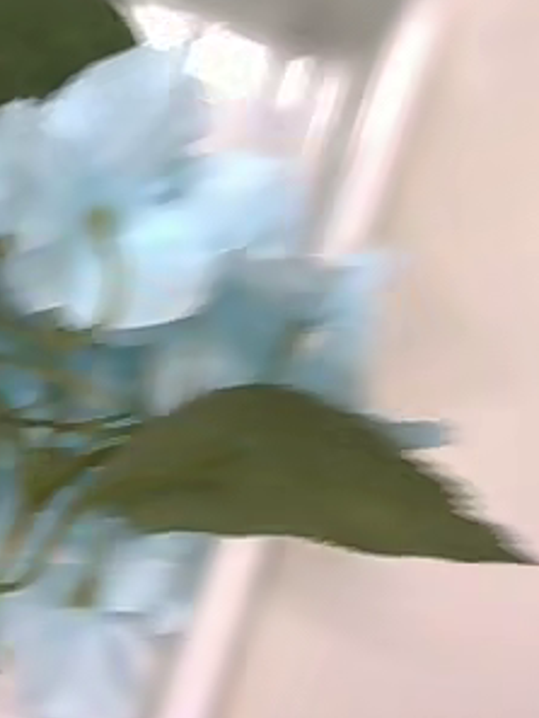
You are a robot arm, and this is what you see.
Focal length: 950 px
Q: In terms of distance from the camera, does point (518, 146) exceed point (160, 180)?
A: Yes.
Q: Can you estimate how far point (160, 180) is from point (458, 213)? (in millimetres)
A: 151
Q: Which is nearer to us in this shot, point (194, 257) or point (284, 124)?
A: point (194, 257)
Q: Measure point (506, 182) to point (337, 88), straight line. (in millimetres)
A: 70
